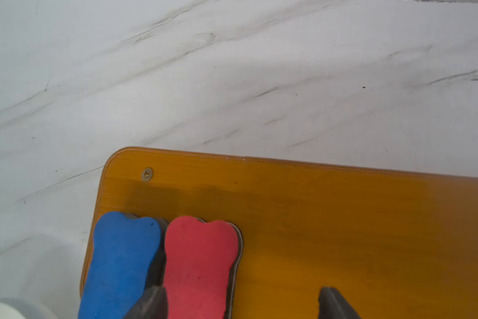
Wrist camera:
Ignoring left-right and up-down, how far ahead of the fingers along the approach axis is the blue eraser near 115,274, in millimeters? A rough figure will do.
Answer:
32
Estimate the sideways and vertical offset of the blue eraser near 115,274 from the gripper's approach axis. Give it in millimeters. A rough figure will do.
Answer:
left by 66 / down by 25
